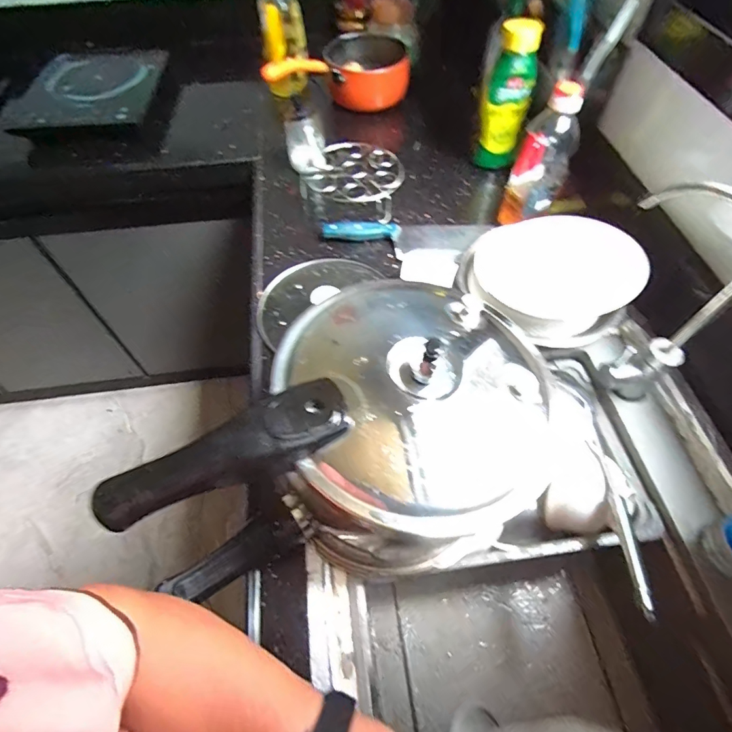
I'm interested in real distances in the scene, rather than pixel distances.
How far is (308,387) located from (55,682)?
0.221m

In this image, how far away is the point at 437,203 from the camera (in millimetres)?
785

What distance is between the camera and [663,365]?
505 mm

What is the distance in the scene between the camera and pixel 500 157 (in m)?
0.806

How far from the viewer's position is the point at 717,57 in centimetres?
58.8

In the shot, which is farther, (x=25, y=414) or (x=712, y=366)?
(x=25, y=414)

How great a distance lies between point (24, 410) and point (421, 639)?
1.438m

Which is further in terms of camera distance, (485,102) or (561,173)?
(485,102)

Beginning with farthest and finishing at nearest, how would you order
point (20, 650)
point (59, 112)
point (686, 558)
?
point (59, 112) > point (686, 558) > point (20, 650)

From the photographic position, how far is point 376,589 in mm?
607

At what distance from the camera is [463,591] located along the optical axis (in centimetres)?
62.4

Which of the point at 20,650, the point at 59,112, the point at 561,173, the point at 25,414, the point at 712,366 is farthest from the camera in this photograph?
the point at 25,414

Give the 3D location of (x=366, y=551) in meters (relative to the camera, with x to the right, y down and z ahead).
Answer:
(0.000, 0.199, 0.456)

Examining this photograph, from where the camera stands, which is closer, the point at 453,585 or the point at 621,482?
the point at 621,482

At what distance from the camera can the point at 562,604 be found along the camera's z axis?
1.995ft

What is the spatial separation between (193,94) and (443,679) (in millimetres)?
1356

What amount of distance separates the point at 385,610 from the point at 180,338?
1.106 meters

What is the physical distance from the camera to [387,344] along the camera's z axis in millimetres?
392

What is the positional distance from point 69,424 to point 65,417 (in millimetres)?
31

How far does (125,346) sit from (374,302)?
1.218 m

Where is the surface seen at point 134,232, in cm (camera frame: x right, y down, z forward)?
(-52.7, -30.3, 97.1)

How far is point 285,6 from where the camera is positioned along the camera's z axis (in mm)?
843

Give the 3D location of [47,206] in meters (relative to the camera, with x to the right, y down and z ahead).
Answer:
(-0.660, -0.331, 0.884)
